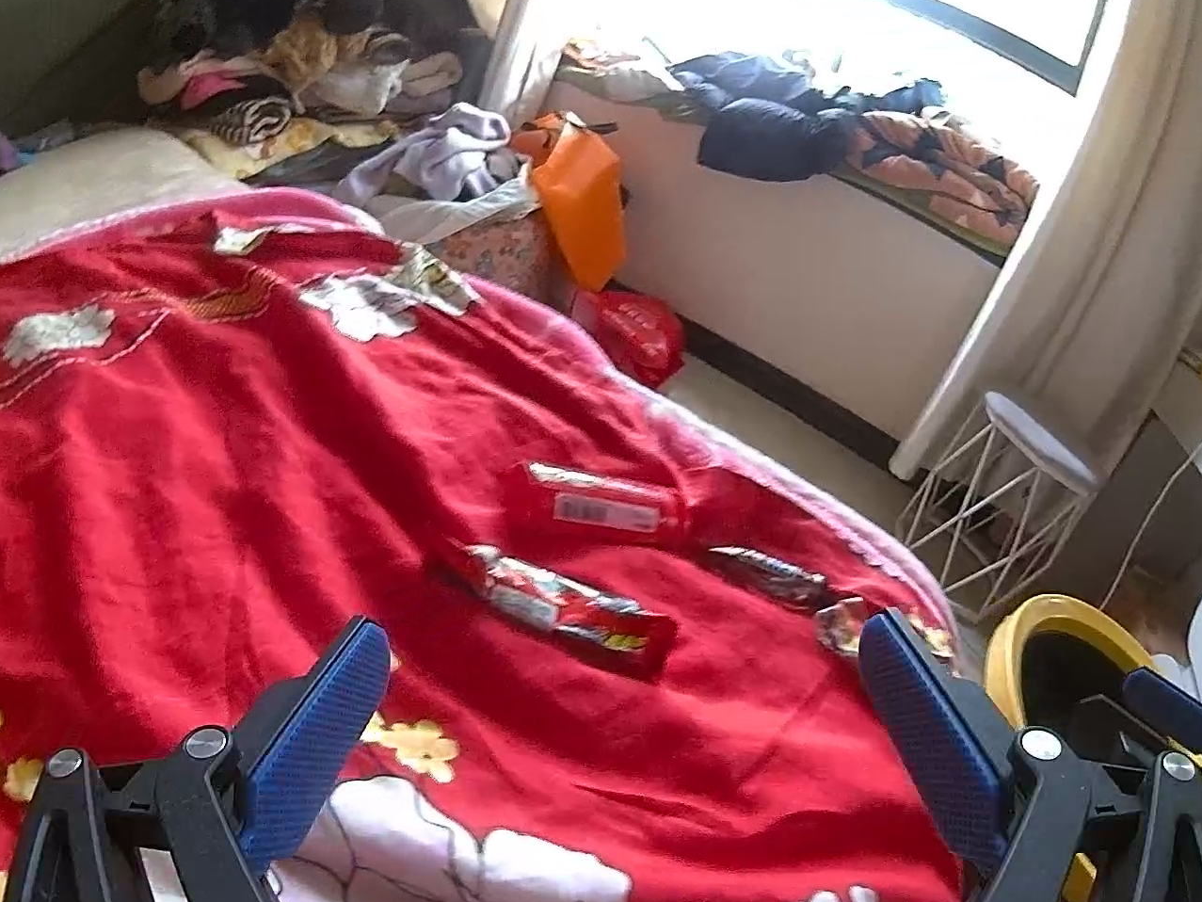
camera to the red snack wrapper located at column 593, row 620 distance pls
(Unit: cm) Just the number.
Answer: 23.4
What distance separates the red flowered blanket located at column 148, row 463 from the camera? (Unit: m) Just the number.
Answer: 0.211
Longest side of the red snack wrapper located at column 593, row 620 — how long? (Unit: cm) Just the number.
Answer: 9.5
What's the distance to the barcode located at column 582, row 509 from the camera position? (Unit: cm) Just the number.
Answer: 27.1
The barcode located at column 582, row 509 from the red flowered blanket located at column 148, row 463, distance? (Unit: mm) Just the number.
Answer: 218
